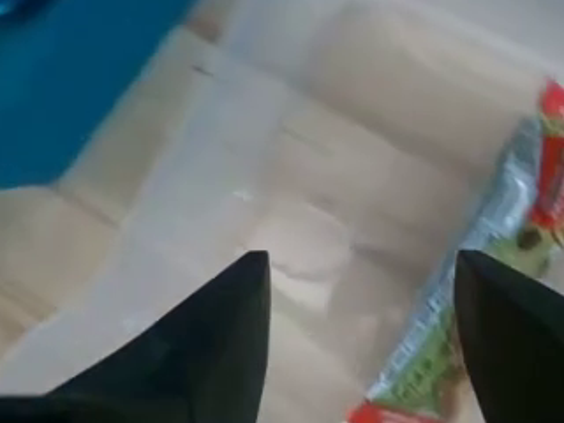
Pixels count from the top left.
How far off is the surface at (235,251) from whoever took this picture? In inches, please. Looks like 9.2 inches.
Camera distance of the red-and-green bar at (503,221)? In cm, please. It's roughly 18.1 centimeters from the lens.
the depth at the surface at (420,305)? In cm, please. Close to 20.6 centimeters.
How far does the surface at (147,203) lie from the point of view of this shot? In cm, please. 24.5 centimeters, roughly.
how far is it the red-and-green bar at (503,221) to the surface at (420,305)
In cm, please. It's about 4.5 centimeters.
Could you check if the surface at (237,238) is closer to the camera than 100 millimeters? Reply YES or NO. NO.
